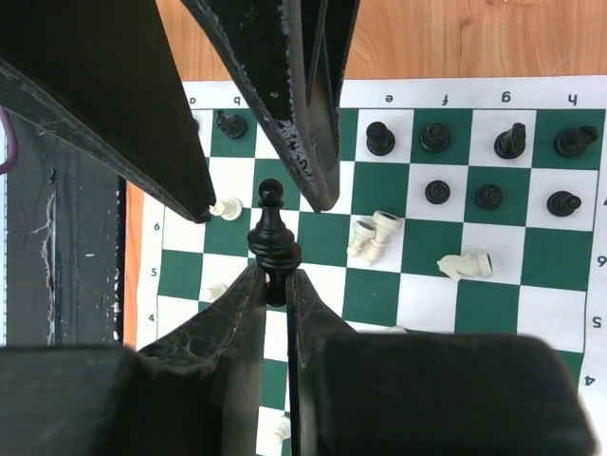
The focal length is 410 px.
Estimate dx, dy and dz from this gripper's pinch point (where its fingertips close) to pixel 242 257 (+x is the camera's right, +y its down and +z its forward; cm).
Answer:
(-3.6, 0.5, 15.7)

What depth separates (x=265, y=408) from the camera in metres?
0.30

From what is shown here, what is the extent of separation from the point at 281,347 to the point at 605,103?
0.26 meters

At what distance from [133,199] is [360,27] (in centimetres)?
21.9

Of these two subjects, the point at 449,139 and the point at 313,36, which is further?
the point at 449,139

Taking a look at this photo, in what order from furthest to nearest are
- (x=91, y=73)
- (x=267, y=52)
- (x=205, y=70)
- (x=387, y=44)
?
(x=205, y=70) → (x=387, y=44) → (x=91, y=73) → (x=267, y=52)

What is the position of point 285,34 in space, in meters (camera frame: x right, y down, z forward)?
(-0.003, -0.030, 0.062)

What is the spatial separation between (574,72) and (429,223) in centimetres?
12.6

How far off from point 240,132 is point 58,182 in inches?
6.89

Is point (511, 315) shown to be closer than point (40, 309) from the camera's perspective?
Yes

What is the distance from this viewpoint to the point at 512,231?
261 millimetres

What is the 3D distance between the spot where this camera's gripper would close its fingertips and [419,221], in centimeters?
15.4

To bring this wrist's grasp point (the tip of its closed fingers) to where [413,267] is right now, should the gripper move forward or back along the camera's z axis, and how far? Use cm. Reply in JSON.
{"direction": "forward", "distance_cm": 12.6}

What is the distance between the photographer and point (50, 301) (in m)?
0.35

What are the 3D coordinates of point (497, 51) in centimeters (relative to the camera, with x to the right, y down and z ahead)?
(12.4, -11.3, 26.2)

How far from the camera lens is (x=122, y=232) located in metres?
0.34

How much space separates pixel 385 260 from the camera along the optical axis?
0.919ft

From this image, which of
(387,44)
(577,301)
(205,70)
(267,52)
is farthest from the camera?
(205,70)

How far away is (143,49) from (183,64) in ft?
0.77

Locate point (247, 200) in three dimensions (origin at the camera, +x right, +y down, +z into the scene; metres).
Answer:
(-0.042, -0.020, 0.304)

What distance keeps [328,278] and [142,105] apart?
20.9 cm

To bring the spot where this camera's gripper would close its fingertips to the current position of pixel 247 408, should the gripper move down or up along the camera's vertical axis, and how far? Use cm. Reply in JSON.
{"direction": "down", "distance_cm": 2.6}

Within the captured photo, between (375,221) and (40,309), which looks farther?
(40,309)

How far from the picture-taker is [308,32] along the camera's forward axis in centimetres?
8.2

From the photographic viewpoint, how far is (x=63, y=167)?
34.4 centimetres

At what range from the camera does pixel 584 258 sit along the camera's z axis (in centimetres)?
25.1

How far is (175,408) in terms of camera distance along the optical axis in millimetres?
50
